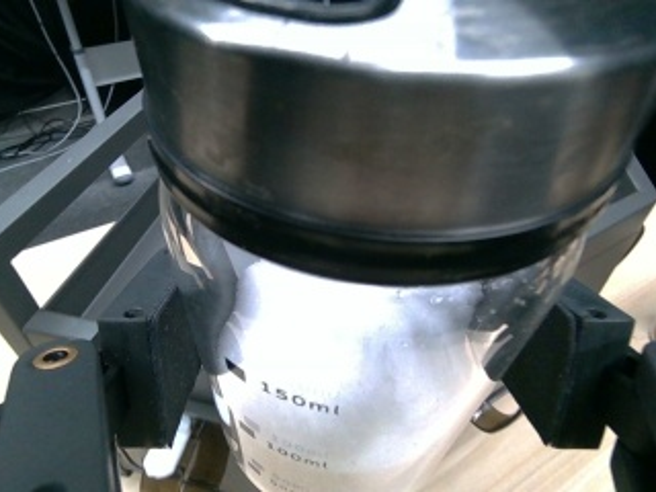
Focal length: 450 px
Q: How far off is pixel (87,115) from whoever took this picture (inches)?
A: 73.9 inches
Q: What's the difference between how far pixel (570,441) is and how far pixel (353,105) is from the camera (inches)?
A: 1.7 inches
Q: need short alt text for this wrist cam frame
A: A robot gripper holds a clear, metal-topped container with measurement marks.
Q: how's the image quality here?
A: A bit soft and grainy, with bright glare on the metal.
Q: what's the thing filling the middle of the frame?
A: It's a clear container with a metal top and ml markings on its side.
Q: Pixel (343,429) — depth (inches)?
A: 2.8 inches
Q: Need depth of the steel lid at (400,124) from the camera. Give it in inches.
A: 1.5 inches
